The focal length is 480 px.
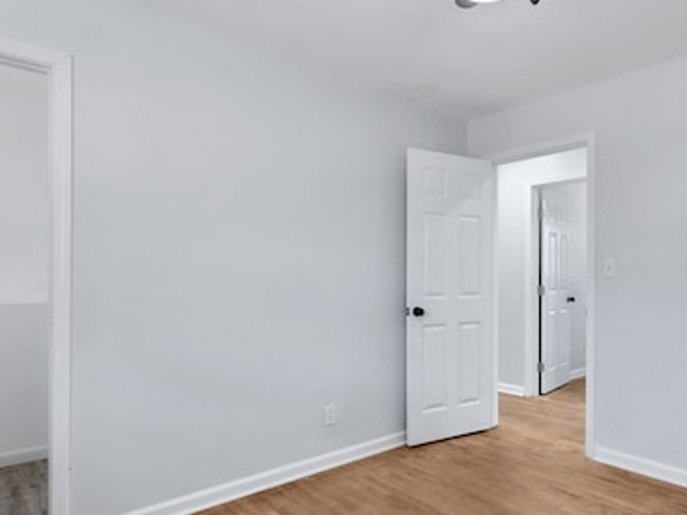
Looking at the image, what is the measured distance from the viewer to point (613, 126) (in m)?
3.08

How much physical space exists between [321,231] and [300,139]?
574 millimetres

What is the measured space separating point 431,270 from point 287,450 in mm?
1563

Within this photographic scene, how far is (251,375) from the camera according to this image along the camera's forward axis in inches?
109

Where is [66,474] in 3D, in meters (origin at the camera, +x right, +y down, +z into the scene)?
(-1.23, 0.98, 2.20)

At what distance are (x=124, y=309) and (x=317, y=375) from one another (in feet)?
3.97

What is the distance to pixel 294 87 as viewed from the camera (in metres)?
3.02

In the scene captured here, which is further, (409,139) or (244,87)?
(409,139)

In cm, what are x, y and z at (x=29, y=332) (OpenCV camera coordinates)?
(-212, 52, 343)

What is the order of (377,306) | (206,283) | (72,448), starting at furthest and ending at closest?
(377,306)
(206,283)
(72,448)

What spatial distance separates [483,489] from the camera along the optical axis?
8.76 feet

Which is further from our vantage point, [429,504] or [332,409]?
[332,409]

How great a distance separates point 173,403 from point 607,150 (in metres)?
3.04

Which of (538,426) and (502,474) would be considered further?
(538,426)

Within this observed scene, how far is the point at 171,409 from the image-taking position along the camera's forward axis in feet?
8.17

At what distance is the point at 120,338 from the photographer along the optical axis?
2.37 metres

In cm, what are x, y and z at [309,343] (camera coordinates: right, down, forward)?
(-20, 55, 302)

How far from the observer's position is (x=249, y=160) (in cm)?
283

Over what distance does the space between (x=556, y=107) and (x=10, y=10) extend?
316 centimetres

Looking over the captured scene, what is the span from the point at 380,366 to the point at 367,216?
106cm

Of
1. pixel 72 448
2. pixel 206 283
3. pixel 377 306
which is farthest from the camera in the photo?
pixel 377 306

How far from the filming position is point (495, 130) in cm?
384

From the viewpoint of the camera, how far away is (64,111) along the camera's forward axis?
7.45 ft
